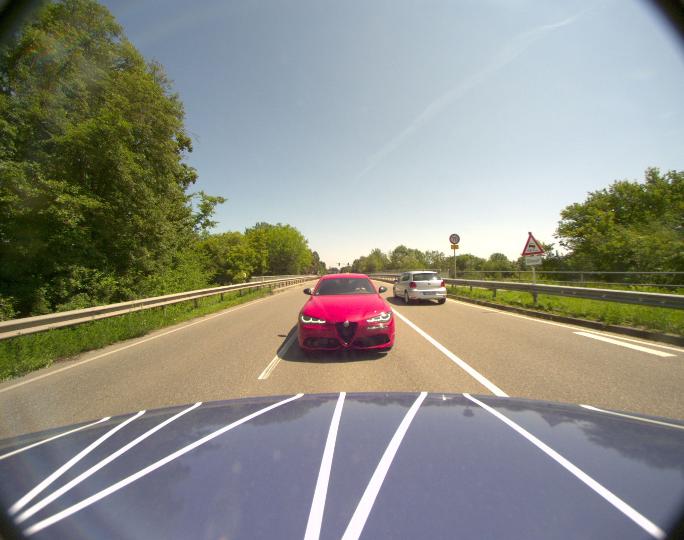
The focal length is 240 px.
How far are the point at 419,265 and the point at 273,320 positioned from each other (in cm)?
6067

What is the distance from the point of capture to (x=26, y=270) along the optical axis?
7184mm

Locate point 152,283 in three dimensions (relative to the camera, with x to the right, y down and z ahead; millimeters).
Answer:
(-7523, 428, 9449)

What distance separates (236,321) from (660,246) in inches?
961

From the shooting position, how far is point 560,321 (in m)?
6.58

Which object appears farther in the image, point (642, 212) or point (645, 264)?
point (642, 212)

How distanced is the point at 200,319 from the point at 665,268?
24600mm

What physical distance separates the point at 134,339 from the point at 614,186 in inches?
1341

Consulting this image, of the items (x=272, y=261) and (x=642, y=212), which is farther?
(x=272, y=261)

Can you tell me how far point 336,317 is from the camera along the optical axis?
13.9 feet

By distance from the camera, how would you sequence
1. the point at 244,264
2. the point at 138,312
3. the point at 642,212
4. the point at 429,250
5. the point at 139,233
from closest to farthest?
1. the point at 138,312
2. the point at 139,233
3. the point at 642,212
4. the point at 244,264
5. the point at 429,250

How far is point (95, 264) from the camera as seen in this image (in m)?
9.02

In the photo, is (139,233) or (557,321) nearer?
(557,321)

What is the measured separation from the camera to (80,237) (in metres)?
7.79

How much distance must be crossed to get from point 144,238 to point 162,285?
12.9 feet

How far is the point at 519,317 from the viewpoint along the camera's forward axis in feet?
25.8

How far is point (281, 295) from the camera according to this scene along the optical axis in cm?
1740

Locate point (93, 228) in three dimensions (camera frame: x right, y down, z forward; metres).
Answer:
(-9.42, -1.66, 9.07)

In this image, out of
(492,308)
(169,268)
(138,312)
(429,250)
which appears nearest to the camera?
(138,312)

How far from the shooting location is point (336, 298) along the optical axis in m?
6.66

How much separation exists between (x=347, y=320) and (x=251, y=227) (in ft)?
238

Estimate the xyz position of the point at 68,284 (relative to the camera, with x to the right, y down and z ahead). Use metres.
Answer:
(-8.79, 0.39, 7.68)

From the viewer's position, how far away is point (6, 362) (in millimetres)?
3874
